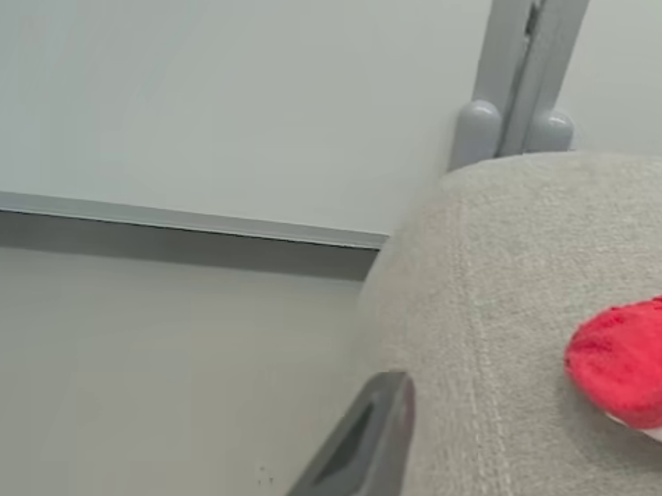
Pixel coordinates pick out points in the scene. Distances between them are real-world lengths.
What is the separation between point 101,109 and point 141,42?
2.86 inches

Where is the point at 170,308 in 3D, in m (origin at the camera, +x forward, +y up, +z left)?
(0.712, -0.060, 0.147)

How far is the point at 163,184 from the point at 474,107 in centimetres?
28.6

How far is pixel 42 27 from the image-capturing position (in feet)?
1.975

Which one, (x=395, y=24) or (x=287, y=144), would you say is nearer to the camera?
(x=395, y=24)

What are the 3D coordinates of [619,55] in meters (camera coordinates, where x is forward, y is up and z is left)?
(0.574, 0.170, -0.245)

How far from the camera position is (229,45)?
1.964 ft

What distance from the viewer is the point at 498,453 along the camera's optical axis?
21.6 cm

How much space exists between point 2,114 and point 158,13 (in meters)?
0.163

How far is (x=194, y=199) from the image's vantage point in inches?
27.23

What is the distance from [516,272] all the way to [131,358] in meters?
0.467

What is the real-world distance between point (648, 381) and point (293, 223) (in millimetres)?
538

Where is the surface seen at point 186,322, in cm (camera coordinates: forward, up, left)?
(69.9, -7.2, 13.2)

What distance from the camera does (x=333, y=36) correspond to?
586 millimetres

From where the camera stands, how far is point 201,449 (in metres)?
0.588

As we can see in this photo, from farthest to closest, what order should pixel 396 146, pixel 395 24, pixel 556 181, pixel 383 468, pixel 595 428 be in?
pixel 396 146, pixel 395 24, pixel 556 181, pixel 595 428, pixel 383 468

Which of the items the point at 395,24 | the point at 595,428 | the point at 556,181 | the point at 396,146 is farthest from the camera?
the point at 396,146

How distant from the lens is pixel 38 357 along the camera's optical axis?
656 mm

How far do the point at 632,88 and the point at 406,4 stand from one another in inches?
8.27

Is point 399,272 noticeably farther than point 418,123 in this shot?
No

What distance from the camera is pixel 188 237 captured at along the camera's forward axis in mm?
797

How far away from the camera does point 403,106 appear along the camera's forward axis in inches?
24.36

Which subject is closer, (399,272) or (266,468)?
(399,272)
